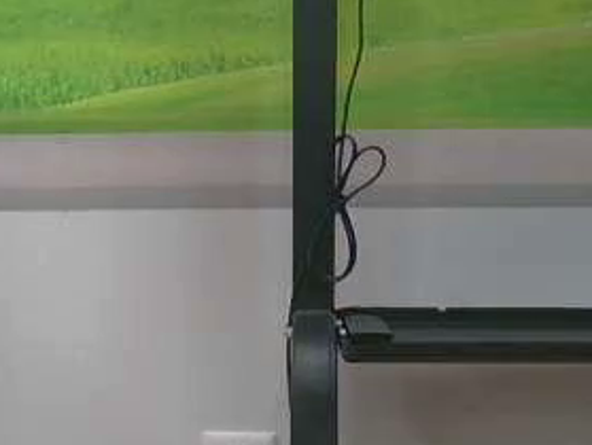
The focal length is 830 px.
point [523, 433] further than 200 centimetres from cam no
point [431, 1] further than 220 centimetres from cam no
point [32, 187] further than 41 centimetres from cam yes
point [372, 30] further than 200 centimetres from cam no
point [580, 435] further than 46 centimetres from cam yes
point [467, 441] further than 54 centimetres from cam yes
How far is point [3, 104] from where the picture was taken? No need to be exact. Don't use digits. ninety-five centimetres
